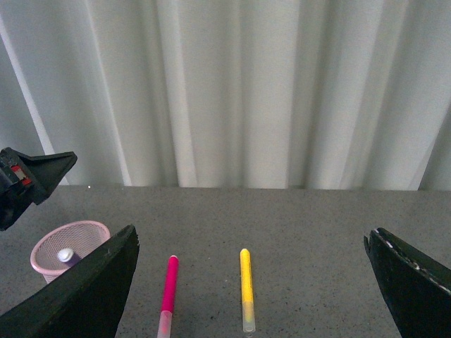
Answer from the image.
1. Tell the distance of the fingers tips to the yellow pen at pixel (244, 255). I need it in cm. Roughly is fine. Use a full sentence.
Distance from the claw tips to the yellow pen at pixel (244, 255) is estimated at 37 cm.
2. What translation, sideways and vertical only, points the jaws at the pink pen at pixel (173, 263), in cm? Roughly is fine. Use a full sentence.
The alignment correction needed for the pink pen at pixel (173, 263) in the end effector's frame is 9 cm to the left and 28 cm down.
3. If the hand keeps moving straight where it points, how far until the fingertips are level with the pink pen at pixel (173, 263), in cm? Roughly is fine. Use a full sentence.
In the gripper's forward direction, the gap from the tips to the pink pen at pixel (173, 263) measures 24 cm.
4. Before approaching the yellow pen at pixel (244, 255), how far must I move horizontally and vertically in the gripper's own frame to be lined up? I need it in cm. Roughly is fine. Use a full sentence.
Aligning the claw with the yellow pen at pixel (244, 255) in the gripper frame takes 2 cm to the right and 27 cm down.
